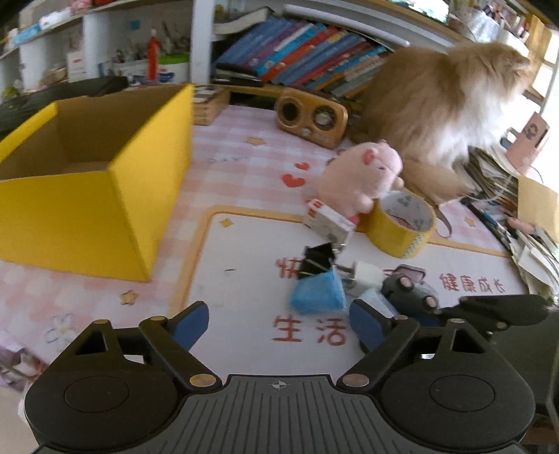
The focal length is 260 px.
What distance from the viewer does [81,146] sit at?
11.53 inches

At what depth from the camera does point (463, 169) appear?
50.2 centimetres

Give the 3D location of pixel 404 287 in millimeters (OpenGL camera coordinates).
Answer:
(102, -39, -197)

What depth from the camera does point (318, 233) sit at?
28.0 centimetres

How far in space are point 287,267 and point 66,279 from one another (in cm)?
22.3

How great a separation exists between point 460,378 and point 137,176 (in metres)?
0.204

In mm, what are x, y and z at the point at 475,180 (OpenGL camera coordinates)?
(457, 143, -477)

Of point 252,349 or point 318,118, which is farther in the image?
point 318,118

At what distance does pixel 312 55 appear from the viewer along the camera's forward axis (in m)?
0.507

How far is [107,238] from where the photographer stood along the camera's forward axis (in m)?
0.165

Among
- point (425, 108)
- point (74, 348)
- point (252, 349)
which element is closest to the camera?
point (74, 348)

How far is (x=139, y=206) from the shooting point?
171 millimetres

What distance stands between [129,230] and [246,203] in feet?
0.519

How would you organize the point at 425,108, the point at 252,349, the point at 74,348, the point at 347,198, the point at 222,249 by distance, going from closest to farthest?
the point at 74,348 < the point at 252,349 < the point at 222,249 < the point at 347,198 < the point at 425,108

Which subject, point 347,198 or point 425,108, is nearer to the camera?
point 347,198

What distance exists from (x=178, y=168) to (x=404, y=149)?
0.354 m

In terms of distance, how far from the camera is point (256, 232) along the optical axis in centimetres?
27.1

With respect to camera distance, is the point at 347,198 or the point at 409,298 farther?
the point at 347,198

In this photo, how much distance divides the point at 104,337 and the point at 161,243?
181mm

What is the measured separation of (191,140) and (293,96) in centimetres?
20.2

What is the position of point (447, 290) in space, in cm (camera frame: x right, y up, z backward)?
(19.4, -5.7, -25.5)

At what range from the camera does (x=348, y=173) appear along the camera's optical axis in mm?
265

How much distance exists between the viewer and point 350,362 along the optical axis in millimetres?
189
